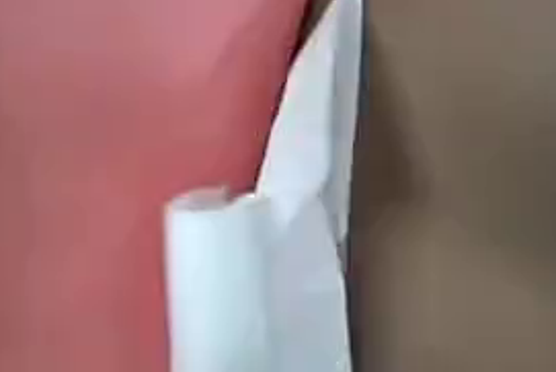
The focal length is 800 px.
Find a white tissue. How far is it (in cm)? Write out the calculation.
Location: (255, 270)
Edges: (167, 288), (343, 286)
Span in the image = sqrt((343 - 167)^2 + (288 - 286)^2) = 176 px
Physical span: about 3.6 cm
Distance = focal length * physical span / span in the image = 800 * 3.6 / 176 = 16.4 cm
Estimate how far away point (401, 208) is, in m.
0.168
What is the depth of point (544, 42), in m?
0.143
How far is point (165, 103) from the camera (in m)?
0.156
